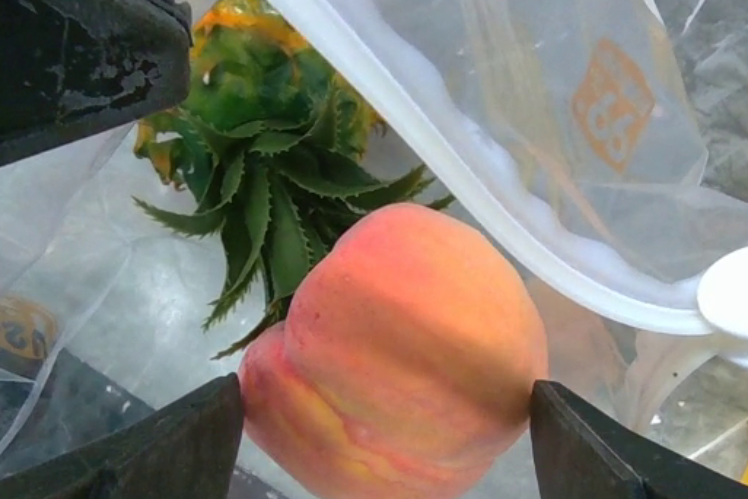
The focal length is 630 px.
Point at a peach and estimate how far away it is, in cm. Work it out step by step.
Position in the image: (388, 378)
Opposite edges: (303, 282), (499, 453)
Size in the image = √((499 − 303)² + (453 − 282)²) = 260 px
Physical size ≈ 6.1 cm
Distance = focal length × physical size ÷ size in the image = 630 × 6.1 ÷ 260 = 14.8 cm
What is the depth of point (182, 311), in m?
0.326
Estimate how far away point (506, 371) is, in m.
0.142
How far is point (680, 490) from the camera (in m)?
0.079
